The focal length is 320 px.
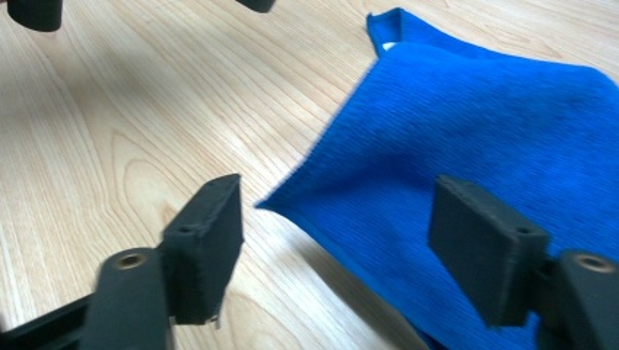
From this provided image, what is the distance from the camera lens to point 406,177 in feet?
0.47

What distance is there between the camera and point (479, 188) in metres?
0.09

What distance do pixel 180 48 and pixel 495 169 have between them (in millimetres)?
234

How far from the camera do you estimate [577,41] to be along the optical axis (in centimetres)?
24.5

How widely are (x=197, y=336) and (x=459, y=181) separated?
4.41 inches

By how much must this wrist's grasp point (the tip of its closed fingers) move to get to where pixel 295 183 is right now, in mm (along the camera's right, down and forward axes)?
(-14, -3, 21)

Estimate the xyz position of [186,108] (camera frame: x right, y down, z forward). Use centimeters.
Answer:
(-8.0, -4.3, 20.6)

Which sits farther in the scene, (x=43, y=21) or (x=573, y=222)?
(x=43, y=21)

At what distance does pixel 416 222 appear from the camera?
13.8 centimetres

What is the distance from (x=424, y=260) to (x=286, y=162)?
87 millimetres

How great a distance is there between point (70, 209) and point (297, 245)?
0.12 metres

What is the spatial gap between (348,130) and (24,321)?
155mm

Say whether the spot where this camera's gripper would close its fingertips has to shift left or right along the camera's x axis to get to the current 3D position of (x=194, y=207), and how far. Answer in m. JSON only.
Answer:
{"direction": "left", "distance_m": 0.037}

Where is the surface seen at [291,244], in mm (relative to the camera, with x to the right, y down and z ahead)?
(-8, 32, 148)

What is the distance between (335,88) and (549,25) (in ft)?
0.65

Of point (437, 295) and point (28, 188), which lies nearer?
point (437, 295)

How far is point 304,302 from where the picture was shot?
0.433 feet

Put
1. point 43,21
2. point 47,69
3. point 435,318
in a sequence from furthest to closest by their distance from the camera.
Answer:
point 47,69 > point 43,21 > point 435,318

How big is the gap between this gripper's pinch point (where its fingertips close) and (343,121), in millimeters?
33

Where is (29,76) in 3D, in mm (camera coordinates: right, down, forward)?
(-204, -72, 230)

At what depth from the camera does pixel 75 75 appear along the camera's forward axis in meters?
0.23

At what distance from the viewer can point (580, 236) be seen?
0.432 feet

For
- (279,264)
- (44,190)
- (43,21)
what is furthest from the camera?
(43,21)

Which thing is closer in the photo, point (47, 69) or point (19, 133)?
point (19, 133)

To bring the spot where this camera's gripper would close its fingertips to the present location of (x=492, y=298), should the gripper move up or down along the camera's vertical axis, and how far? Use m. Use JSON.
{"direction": "down", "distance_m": 0.021}

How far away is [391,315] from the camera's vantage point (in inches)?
5.07

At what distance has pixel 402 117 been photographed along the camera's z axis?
0.427 feet
